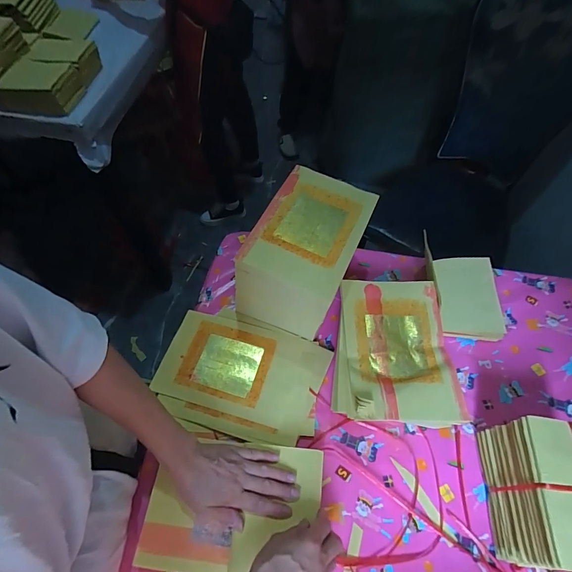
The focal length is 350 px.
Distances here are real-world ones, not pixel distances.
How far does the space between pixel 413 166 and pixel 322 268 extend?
1291 millimetres

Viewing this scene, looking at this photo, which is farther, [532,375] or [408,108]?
[408,108]

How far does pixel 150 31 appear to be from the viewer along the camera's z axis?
1.053m

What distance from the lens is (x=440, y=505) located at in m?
0.513

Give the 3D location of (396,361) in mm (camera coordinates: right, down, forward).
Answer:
(169, 116, 532)

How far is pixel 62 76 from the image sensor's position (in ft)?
2.891

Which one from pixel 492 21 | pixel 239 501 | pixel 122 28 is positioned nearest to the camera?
pixel 239 501

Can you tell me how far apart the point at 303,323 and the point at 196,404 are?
0.222 metres

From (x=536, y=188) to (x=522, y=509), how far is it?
1110 mm

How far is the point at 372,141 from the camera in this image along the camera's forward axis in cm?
165.8

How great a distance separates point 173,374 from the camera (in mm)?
601

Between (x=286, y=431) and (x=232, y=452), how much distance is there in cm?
10.1

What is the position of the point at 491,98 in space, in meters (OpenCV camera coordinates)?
(0.647, -0.591, 1.097)

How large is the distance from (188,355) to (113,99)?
76.9 centimetres

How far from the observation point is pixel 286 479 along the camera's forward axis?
0.484 meters

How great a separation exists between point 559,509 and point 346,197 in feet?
1.636

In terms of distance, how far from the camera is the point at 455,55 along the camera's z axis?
1144 millimetres

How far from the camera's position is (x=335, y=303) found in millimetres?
666

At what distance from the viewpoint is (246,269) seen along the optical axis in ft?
1.728

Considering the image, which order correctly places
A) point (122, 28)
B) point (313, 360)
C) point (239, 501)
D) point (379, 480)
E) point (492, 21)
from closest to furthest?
point (239, 501), point (379, 480), point (313, 360), point (492, 21), point (122, 28)

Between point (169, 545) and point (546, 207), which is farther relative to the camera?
point (546, 207)

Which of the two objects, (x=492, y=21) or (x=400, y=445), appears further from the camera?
(x=492, y=21)

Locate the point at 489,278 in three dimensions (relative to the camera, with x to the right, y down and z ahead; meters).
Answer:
(0.382, -0.013, 0.652)
